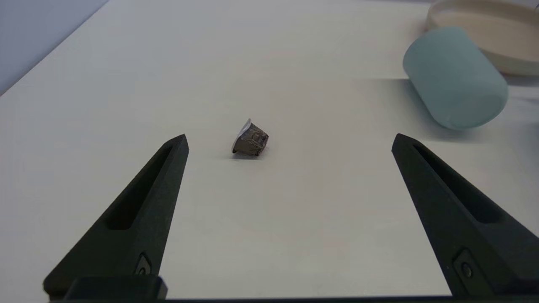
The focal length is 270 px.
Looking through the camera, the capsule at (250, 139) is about 252 millimetres away.
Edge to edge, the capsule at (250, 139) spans 28 millimetres.
